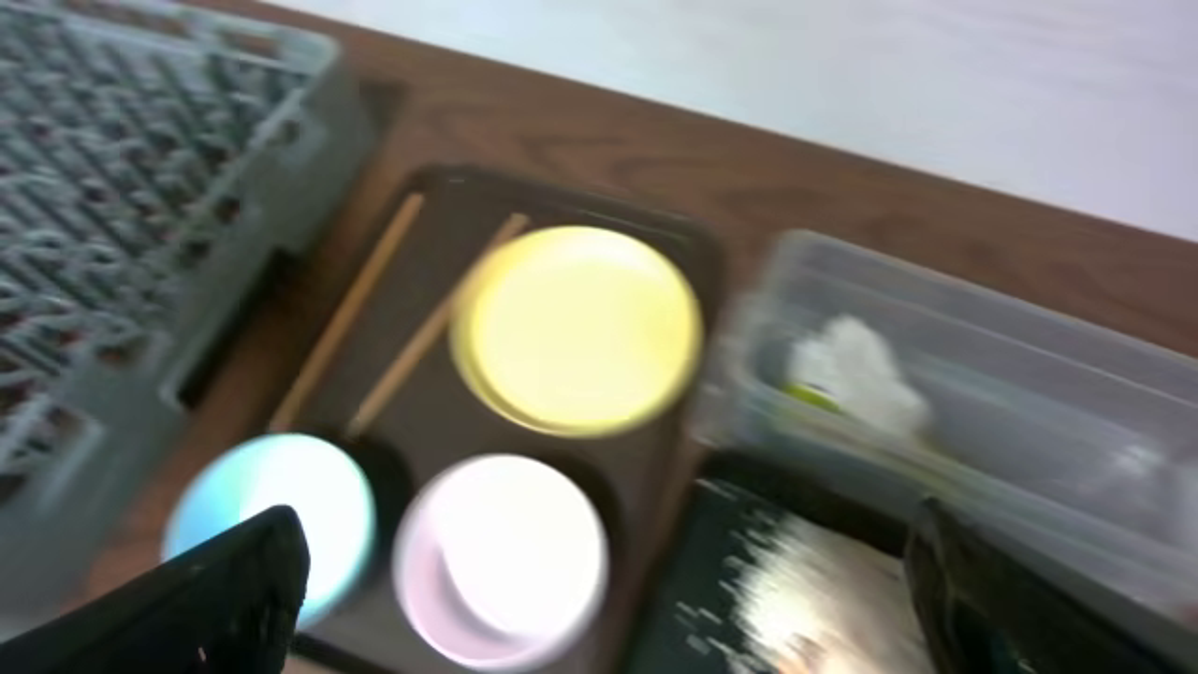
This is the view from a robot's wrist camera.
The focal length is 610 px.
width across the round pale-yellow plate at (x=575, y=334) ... 19.1 cm
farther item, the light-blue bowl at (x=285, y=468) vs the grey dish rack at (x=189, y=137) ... The grey dish rack
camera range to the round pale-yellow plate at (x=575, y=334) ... 48.2 cm
